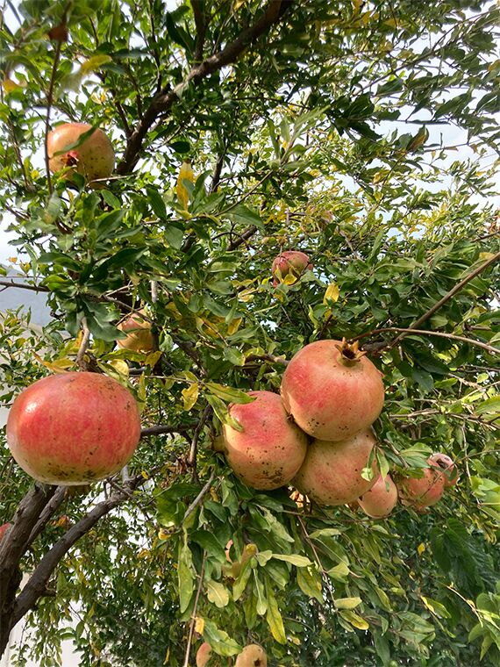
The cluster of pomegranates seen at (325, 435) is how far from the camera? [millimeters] 557 mm
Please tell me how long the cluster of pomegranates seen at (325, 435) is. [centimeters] 22.2 cm
